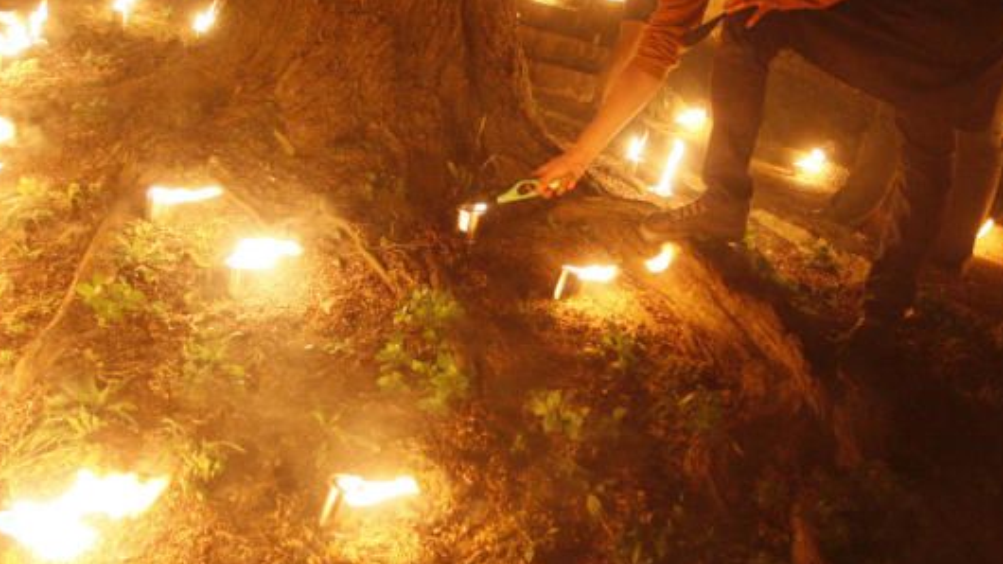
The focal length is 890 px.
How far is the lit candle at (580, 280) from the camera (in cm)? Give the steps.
Opposite edges: (552, 293), (619, 270)
True size ≈ 34.0 cm
Size in pixels = √((619 − 552)² + (293 − 270)²) = 71 px
Depth = focal length × true size ÷ size in pixels = 890 × 34.0 ÷ 71 = 426.2 cm
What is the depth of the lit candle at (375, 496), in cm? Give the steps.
Opposite edges: (319, 516), (420, 485)
True size ≈ 36.1 cm
Size in pixels = √((420 − 319)² + (516 − 485)²) = 106 px
Depth = focal length × true size ÷ size in pixels = 890 × 36.1 ÷ 106 = 303.1 cm
